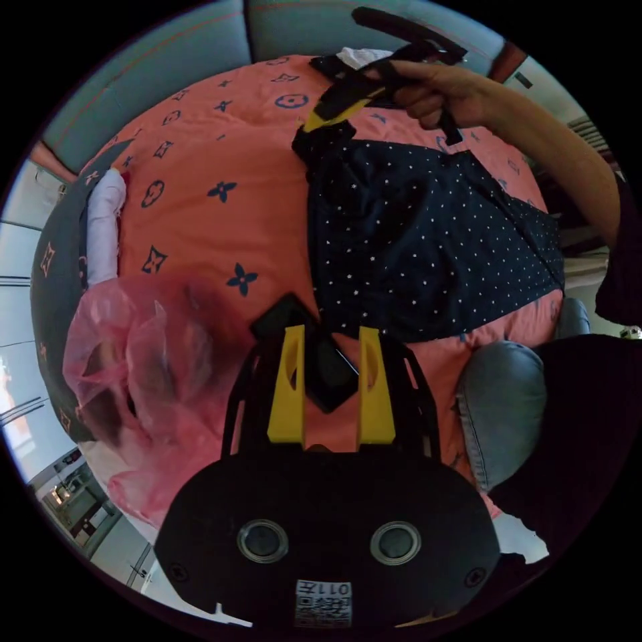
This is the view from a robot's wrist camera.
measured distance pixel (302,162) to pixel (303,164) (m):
0.007
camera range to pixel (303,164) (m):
0.254
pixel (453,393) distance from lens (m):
0.301
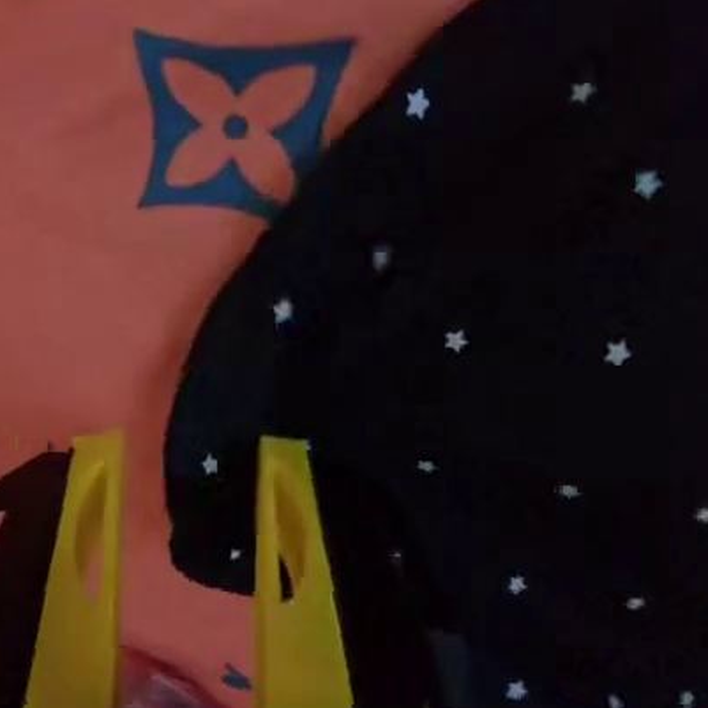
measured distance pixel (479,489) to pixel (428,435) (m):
0.018
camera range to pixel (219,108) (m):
0.118
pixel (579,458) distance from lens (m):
0.108
